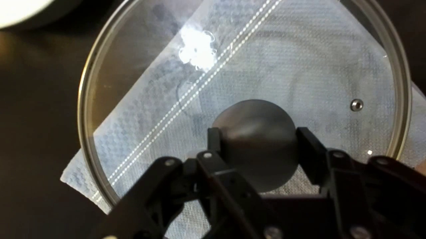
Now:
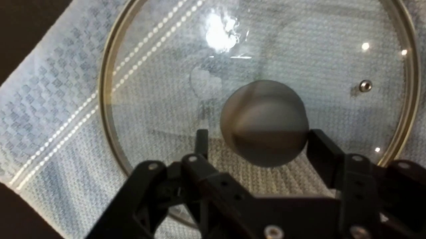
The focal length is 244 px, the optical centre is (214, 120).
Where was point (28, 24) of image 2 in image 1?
[106, 99]
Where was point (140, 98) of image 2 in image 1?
[175, 138]
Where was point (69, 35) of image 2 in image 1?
[130, 103]
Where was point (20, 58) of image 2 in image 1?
[101, 119]
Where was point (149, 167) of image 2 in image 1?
on the gripper
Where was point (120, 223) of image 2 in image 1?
on the gripper
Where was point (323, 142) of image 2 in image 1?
on the gripper
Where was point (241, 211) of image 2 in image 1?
on the gripper
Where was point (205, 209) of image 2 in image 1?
on the gripper
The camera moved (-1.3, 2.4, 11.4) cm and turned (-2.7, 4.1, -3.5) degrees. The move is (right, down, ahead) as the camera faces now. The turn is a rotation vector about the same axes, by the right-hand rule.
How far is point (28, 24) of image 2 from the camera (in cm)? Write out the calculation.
In image 1: (106, 99)
Lens distortion: small
Corrected for the turn = (106, 99) rotated by (2.7, -4.1, 3.5) degrees = (86, 79)
Disparity in x = 86 - 28 = 58 px
Pixels from centre = 86 - 214 = -128 px
Depth = (focal length * move right - pixels from centre * move ahead) / disparity = (244 * (-1.3) - (-128) * 11.4) / 58 = (-317.2 - (-1459.2)) / 58 = 1142 / 58 = 19.7 cm
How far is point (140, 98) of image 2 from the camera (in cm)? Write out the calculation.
In image 1: (175, 138)
Lens distortion: small
Corrected for the turn = (175, 138) rotated by (2.7, -4.1, 3.5) degrees = (156, 124)
Disparity in y = 124 - 98 = 26 px
Pixels from centre = 124 - 120 = 4 px
Depth = (focal length * move down - pixels from centre * move ahead) / disparity = (244 * 2.4 - 4 * 11.4) / 26 = (585.6 - 45.6) / 26 = 540 / 26 = 20.8 cm
